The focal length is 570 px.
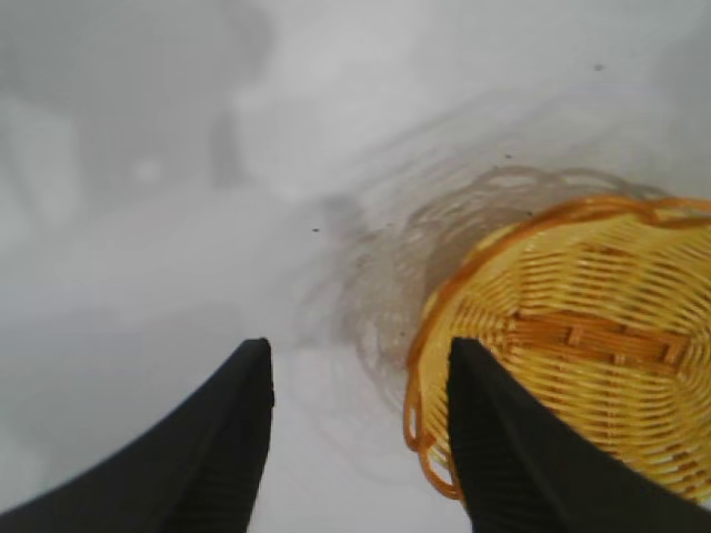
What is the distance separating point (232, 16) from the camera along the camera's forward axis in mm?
181

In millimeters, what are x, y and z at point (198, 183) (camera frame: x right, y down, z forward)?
(-55, -23, 192)

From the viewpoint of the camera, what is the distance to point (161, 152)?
0.614 ft

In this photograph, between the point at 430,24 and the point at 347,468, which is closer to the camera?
the point at 430,24

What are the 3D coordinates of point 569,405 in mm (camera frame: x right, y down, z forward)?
(75, 56, 209)

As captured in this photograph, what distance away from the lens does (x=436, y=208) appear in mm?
210

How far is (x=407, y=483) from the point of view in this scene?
23.9 centimetres

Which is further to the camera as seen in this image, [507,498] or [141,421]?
[141,421]

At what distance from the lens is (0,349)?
19.4 centimetres

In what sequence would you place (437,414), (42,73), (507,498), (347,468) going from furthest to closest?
(347,468) > (437,414) > (42,73) > (507,498)

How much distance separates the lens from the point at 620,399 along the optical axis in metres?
0.21

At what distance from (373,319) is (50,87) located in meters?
0.13

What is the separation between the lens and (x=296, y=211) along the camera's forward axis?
201mm

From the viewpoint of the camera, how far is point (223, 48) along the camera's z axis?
0.18m

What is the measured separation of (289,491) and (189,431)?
0.16 m

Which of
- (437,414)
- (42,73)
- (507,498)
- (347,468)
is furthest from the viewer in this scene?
(347,468)

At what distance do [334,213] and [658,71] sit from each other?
0.426 ft

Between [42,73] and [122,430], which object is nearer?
[42,73]

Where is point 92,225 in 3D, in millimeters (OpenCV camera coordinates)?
(-88, -8, 189)

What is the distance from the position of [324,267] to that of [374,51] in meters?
0.08

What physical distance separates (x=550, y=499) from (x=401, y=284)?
14.9 centimetres

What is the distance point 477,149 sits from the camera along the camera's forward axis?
8.16 inches

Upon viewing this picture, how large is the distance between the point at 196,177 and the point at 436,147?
8.3cm
